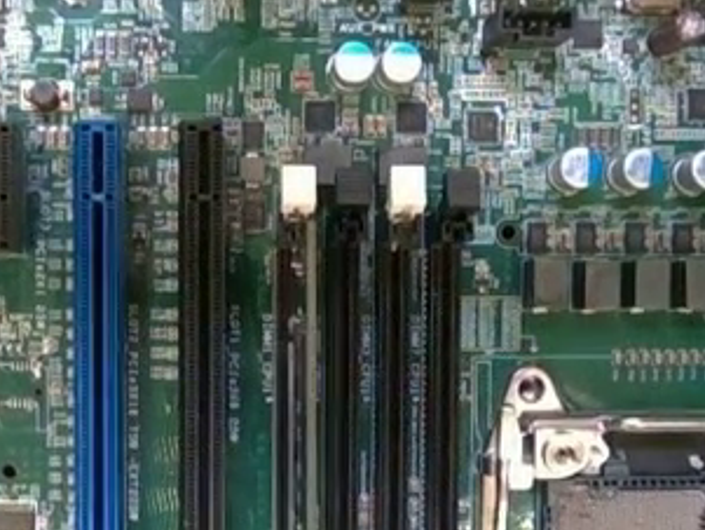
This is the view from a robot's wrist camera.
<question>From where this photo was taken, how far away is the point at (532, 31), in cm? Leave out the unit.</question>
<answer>19.2</answer>
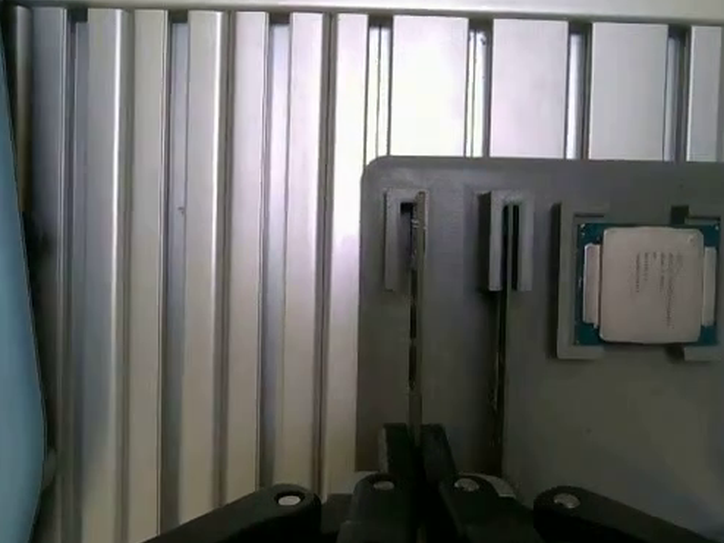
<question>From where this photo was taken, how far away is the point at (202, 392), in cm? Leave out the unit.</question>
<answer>23.1</answer>
